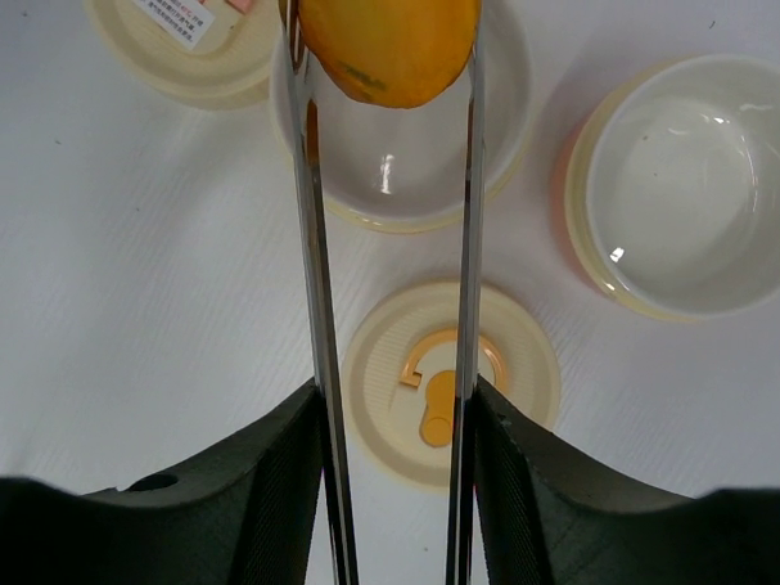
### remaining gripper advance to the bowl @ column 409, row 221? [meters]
0.088 m.

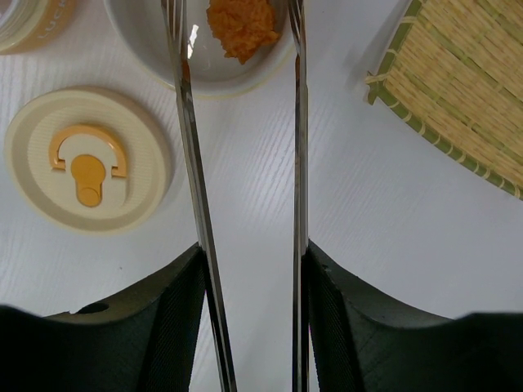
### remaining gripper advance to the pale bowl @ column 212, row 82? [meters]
0.106 m.

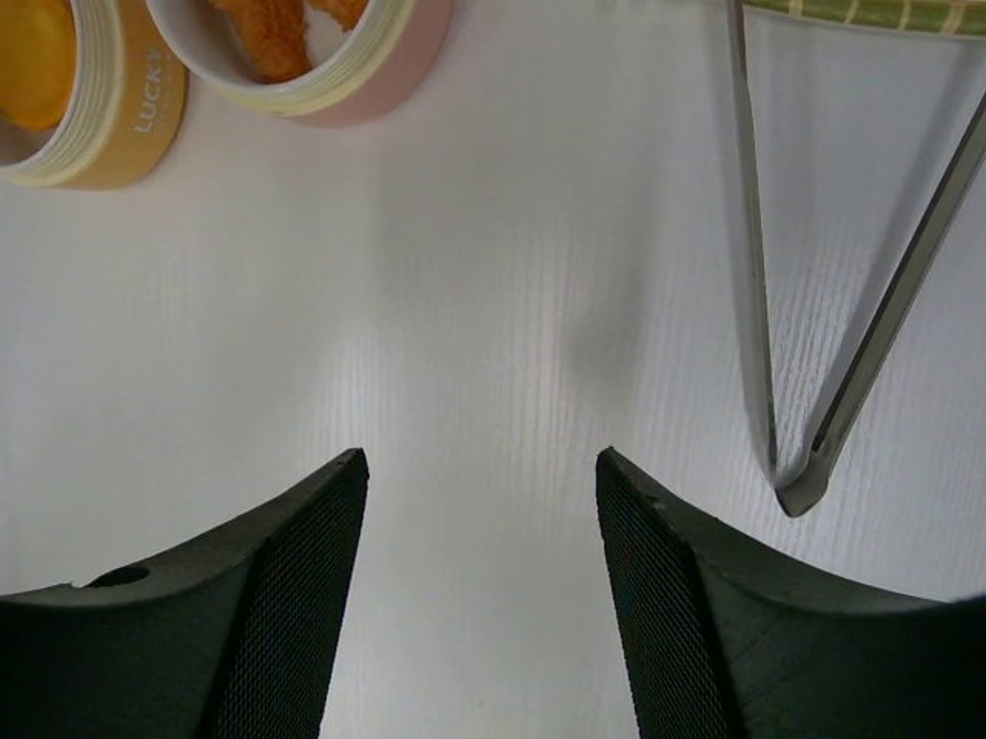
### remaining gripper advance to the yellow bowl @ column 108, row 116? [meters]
0.172 m.

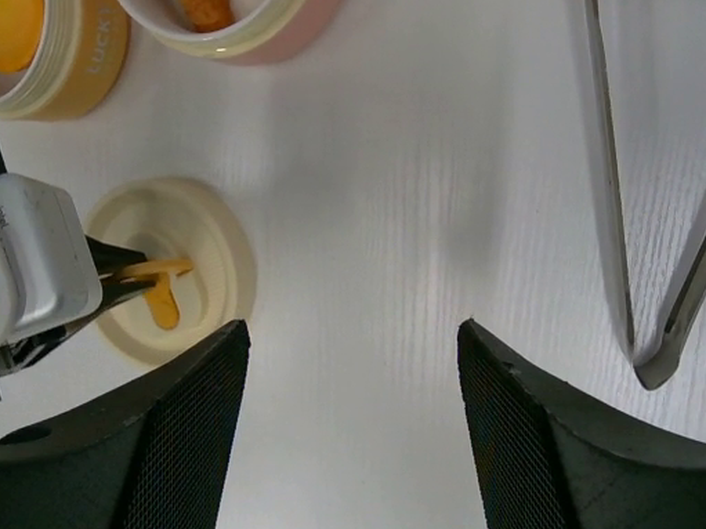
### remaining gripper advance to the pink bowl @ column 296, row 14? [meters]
0.157 m.

